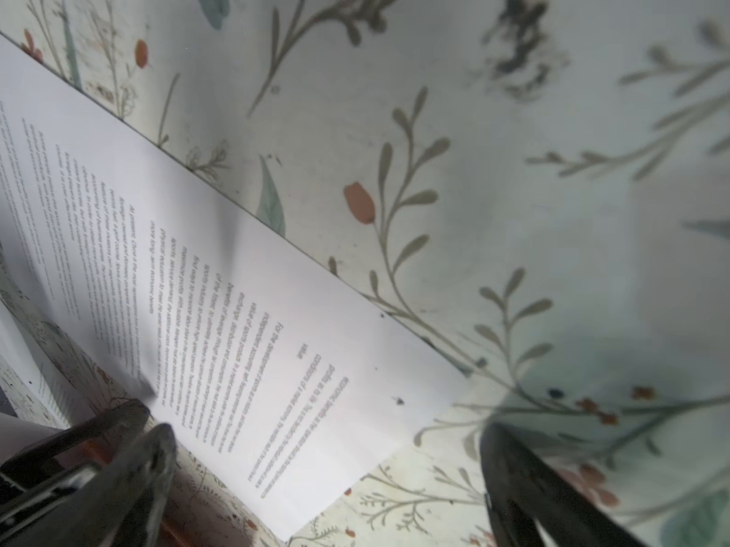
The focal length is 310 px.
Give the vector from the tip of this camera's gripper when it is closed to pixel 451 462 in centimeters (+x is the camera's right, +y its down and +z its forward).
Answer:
(4.2, 1.3, 1.8)

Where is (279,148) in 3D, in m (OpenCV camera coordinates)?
(-0.025, -0.034, 0.085)

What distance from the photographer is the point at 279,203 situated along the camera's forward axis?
0.306 feet

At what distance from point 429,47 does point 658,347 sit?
0.247 ft

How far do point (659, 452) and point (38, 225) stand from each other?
29.7cm

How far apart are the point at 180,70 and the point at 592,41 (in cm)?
10.1

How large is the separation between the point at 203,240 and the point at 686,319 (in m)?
0.136

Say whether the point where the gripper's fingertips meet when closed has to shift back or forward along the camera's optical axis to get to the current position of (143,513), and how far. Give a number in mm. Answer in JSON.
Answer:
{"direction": "back", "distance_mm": 19}

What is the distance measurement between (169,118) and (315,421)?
125 millimetres

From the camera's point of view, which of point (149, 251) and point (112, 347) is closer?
point (149, 251)

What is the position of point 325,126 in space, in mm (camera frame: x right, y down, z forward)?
(-10, -36, 77)

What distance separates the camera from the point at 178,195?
0.109 metres

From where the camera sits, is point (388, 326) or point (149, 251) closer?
point (388, 326)

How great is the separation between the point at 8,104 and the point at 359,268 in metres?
0.192

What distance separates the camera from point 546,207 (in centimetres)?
6.8

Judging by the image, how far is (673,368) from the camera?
2.88 inches

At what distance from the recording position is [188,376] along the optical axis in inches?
6.68

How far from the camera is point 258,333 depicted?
0.126 meters

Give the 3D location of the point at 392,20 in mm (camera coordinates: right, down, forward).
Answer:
(5, -49, 63)

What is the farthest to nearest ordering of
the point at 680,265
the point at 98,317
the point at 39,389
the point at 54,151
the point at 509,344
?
the point at 39,389 > the point at 98,317 > the point at 54,151 > the point at 509,344 > the point at 680,265

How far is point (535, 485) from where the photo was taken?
0.258 feet

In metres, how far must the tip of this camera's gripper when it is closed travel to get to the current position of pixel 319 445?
0.056

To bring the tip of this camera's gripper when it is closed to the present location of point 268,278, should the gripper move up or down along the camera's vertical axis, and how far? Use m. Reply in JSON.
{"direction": "up", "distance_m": 0.047}

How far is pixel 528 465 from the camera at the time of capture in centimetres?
8.2

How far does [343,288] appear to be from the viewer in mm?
98

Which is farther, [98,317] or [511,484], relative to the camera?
[98,317]

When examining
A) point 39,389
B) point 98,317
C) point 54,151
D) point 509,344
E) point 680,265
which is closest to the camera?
point 680,265
